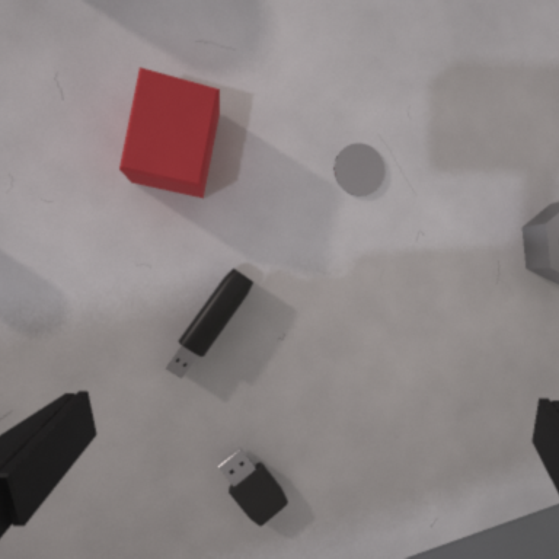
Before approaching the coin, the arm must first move 10 mm to the right and 38 mm up.
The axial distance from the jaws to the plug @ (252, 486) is 75 mm.
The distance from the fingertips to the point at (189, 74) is 172 mm.
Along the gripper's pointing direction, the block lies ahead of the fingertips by 98 mm.
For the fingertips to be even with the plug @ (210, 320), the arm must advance 91 mm.
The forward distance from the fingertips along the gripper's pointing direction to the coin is 143 mm.
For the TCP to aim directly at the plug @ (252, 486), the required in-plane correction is 36 mm to the left and 92 mm down.
